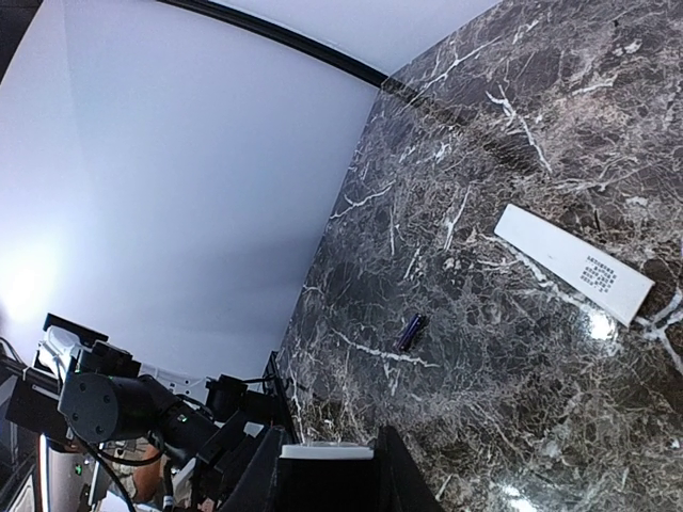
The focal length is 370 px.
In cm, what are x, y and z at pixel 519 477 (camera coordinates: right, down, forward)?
(11.7, 13.8, 17.9)

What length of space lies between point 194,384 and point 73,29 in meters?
0.877

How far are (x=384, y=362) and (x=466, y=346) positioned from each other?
0.422ft

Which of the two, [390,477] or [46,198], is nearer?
[390,477]

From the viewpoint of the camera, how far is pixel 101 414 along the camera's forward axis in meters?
0.224

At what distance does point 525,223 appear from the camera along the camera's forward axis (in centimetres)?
25.4

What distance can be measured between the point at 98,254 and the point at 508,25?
0.893m

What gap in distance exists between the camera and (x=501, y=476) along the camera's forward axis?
0.629ft

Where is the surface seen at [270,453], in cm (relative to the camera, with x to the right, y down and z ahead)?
(-1.4, 4.6, 7.6)

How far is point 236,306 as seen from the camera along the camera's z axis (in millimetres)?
833

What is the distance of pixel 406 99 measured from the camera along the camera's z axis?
1.992 feet

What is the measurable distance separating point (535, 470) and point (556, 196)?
0.190m

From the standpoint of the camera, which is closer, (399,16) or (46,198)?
(399,16)

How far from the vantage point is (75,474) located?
14.799 ft

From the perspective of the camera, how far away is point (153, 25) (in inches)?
26.80

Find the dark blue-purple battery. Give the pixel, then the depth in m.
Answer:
(411, 332), 0.349 m

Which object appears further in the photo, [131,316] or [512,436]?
[131,316]

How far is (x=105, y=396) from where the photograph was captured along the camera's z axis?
0.231 m
